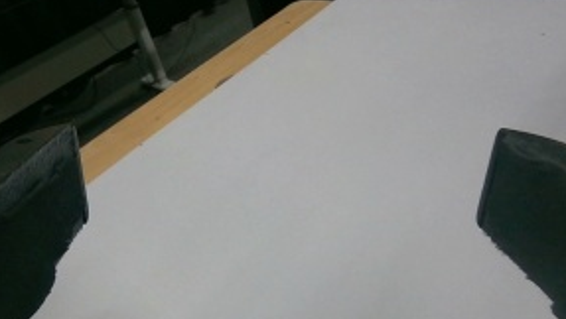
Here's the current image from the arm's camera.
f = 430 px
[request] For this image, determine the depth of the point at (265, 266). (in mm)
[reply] Approx. 283 mm.
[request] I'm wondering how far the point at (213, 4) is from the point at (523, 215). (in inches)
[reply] Approx. 104.6 in.
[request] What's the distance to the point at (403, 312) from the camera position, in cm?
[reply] Approx. 24.4 cm.
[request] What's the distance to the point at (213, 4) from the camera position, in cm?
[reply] Approx. 252.7 cm.
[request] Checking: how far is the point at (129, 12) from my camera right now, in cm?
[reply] Approx. 169.4 cm.
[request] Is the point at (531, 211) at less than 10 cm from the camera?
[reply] Yes.
